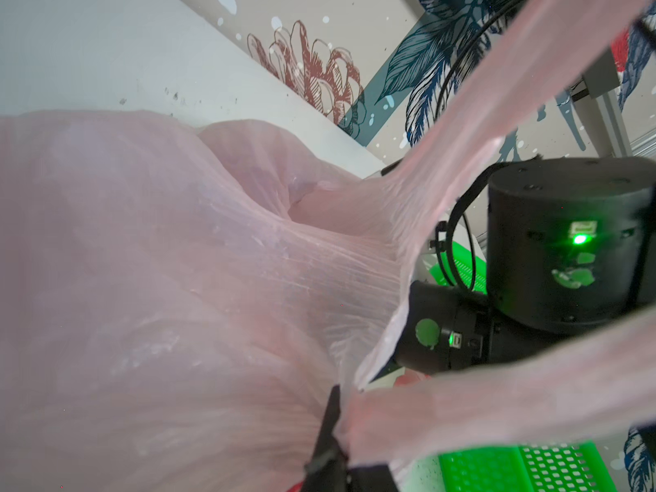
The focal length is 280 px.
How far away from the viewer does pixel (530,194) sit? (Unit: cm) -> Looks like 9.8 cm.
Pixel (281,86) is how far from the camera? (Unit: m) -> It's about 0.511 m away.
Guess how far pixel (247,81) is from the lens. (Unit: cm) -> Close to 44.4 cm.
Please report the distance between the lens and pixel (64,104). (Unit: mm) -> Its depth is about 241 mm.
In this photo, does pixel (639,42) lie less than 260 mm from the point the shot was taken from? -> no
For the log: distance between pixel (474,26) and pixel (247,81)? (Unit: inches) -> Straight line: 16.8 in.
